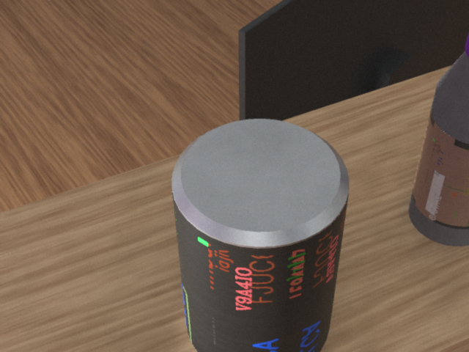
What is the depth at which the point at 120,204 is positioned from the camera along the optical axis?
44.2cm

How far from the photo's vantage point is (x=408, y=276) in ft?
1.320

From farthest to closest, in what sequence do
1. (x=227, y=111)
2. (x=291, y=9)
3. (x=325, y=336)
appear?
1. (x=227, y=111)
2. (x=291, y=9)
3. (x=325, y=336)

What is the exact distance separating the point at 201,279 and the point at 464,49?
0.997 m

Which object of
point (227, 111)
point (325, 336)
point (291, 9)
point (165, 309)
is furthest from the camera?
point (227, 111)

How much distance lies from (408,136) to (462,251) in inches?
3.84

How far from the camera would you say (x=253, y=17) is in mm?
1524

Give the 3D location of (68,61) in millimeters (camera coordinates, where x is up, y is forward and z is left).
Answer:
(222, 1427, 321)

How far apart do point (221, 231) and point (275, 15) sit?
18.02 inches

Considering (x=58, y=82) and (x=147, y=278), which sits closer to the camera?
(x=147, y=278)

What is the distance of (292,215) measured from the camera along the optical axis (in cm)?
28.8

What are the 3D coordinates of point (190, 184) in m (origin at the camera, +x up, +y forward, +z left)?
(-0.003, 0.300, 0.018)

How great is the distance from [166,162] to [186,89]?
90.7 centimetres

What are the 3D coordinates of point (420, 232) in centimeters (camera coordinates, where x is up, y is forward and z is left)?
(-3.3, 42.4, -10.7)

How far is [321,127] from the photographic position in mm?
488

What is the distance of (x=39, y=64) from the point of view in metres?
1.422

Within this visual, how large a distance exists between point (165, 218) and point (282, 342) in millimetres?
129

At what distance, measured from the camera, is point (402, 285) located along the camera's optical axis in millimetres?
398

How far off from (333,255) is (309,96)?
54.6cm

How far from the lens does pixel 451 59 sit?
1168 millimetres

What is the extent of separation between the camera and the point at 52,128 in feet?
4.232

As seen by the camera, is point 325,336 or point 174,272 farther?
point 174,272
